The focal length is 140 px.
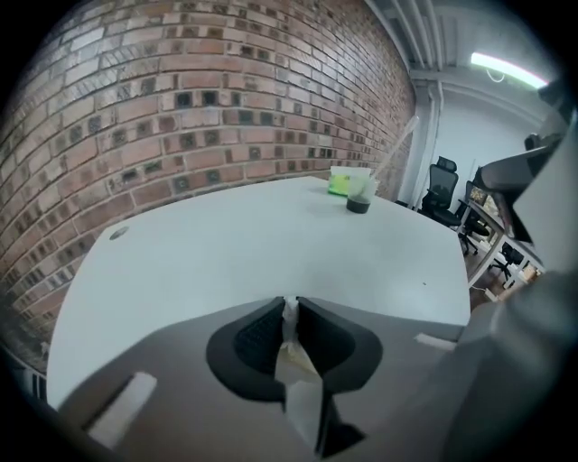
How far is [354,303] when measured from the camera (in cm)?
11.6

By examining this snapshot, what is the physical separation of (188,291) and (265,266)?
91 millimetres

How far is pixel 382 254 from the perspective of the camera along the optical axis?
0.565ft

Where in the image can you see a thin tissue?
(289, 336)

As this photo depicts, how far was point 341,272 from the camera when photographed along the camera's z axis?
149 mm

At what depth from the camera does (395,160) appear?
1.415 meters

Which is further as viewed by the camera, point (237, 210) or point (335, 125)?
point (335, 125)

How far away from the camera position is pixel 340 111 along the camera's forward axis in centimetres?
55.1

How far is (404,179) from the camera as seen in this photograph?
214.7cm

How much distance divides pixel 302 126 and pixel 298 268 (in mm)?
570

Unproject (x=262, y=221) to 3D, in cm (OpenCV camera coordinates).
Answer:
(-4.9, -1.5, 24.0)

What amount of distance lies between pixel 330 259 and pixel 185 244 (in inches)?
8.40

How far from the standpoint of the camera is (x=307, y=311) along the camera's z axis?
0.088 metres

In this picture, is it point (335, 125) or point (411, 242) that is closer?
point (411, 242)

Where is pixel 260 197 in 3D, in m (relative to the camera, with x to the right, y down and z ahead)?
(-0.075, -0.086, 0.346)

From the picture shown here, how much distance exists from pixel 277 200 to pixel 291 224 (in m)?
0.115

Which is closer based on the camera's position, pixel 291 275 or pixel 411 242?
pixel 291 275

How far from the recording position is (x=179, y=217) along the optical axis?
0.813 feet
